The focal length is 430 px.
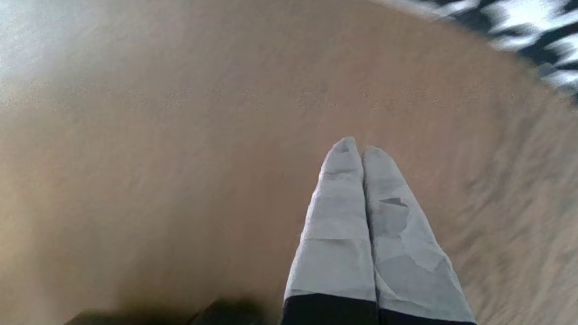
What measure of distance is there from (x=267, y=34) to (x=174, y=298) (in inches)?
14.45

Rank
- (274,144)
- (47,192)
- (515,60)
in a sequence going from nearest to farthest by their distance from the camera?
(515,60)
(274,144)
(47,192)

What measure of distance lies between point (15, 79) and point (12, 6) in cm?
8.0

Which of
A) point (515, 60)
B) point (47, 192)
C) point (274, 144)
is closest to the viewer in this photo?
point (515, 60)

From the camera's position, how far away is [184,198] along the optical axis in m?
0.435

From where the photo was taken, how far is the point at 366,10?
277 mm

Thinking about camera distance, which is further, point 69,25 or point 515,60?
point 69,25

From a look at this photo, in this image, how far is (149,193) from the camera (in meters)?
0.455

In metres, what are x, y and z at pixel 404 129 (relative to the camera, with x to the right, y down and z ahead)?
(0.084, -0.024, 0.304)

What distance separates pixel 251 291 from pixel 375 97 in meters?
0.268

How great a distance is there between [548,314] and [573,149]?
0.148 m

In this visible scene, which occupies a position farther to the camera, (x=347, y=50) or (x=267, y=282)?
(x=267, y=282)

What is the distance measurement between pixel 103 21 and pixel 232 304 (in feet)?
1.041

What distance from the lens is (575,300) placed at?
0.308 metres

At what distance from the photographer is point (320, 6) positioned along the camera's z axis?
289mm

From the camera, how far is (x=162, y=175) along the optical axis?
1.417 ft

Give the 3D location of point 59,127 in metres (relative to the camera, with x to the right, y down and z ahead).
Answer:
(-0.241, -0.036, 0.467)

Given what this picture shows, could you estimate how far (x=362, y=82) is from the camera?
0.986 ft

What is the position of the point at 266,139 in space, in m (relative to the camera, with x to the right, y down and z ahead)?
(-0.018, -0.019, 0.359)

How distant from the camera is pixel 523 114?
26.4 cm

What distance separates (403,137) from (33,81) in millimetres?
375

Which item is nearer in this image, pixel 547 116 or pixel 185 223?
pixel 547 116

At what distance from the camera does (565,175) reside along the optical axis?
0.885 feet
